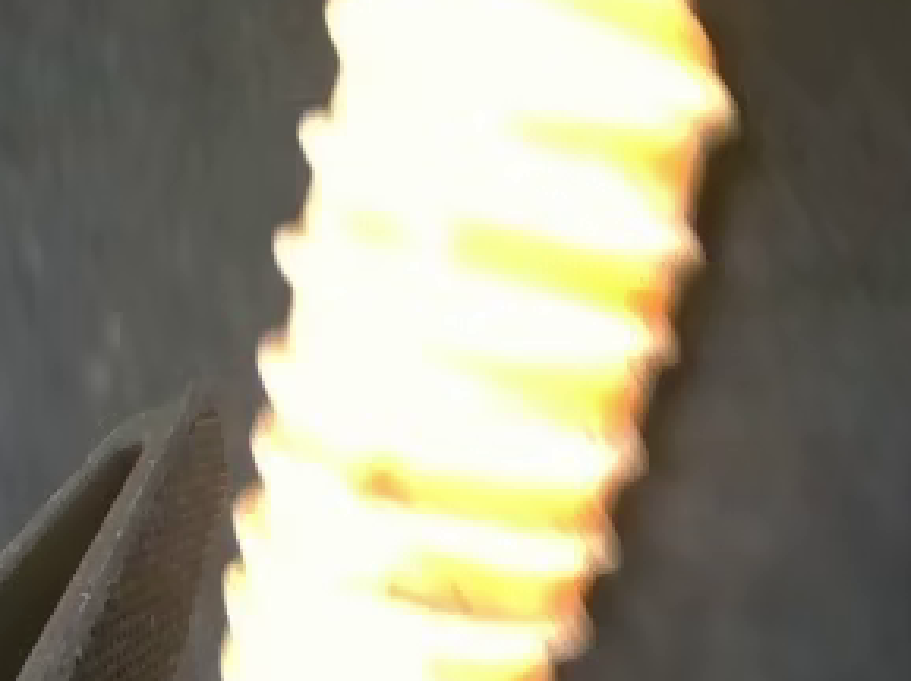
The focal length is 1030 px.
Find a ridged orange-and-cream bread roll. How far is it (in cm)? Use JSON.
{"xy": [483, 250], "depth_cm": 15.1}
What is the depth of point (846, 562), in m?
0.189
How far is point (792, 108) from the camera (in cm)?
16.9
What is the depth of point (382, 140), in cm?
15.5
